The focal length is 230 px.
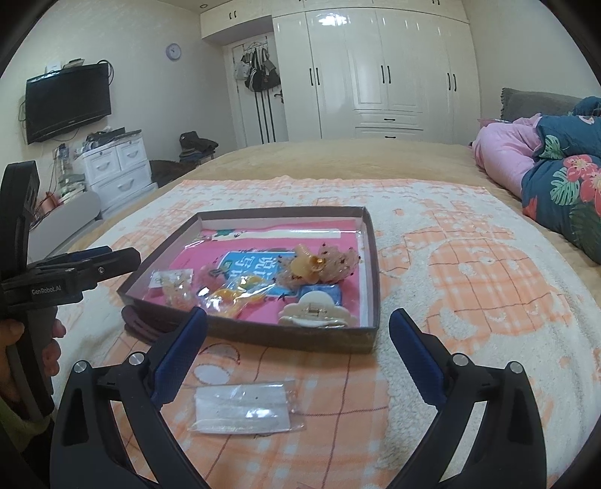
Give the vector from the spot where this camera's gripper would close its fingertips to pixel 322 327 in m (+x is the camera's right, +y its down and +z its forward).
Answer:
(0.017, 0.024, 0.036)

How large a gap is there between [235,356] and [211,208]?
397mm

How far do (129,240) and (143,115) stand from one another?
1.947 metres

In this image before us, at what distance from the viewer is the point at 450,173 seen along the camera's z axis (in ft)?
2.117

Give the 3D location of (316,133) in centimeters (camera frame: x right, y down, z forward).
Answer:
(21.3, -130.3, 241.8)

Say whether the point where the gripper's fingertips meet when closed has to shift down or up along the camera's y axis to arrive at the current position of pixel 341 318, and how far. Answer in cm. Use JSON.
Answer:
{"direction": "down", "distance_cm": 2.1}

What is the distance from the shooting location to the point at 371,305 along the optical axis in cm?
20.7

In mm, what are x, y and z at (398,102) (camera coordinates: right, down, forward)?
(1093, -1576, 1976)

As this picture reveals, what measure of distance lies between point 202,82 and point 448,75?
9.652 ft

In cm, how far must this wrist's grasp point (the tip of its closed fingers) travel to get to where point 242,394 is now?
8.4

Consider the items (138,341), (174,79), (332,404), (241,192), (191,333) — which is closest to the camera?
(191,333)

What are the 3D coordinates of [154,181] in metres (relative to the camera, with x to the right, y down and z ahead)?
(-1.104, -0.508, 1.479)

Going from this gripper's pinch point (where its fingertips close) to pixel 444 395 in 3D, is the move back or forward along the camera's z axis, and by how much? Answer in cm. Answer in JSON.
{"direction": "back", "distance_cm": 7.7}

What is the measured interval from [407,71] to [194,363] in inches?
111.86

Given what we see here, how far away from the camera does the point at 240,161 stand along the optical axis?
1.032 metres

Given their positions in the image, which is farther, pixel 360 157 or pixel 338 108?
pixel 338 108

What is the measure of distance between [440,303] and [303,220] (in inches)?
9.44

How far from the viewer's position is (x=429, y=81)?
1712mm

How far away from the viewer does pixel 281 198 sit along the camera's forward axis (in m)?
0.503

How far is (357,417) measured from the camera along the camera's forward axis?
0.420 ft

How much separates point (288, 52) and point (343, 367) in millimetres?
2907

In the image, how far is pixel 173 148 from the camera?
6.629ft

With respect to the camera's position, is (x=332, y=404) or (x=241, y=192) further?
(x=241, y=192)

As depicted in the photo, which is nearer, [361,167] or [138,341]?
[138,341]

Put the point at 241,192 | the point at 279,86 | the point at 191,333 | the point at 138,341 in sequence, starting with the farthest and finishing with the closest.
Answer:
1. the point at 279,86
2. the point at 241,192
3. the point at 138,341
4. the point at 191,333

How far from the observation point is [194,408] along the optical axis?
0.139 m

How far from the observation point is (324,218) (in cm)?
36.0
